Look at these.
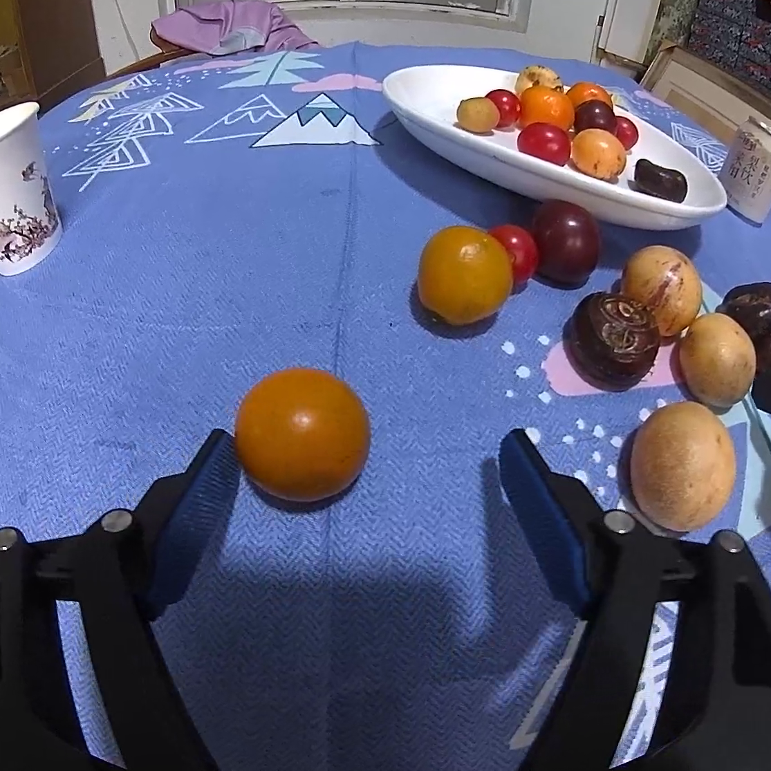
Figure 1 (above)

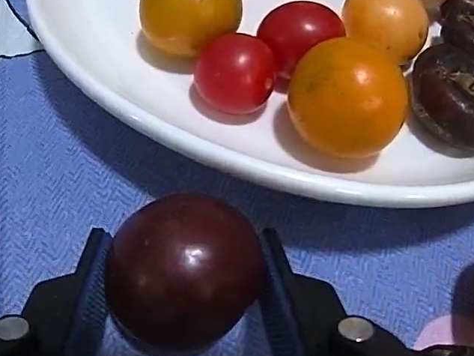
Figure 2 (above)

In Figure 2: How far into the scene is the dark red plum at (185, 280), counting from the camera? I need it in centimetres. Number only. 9.4
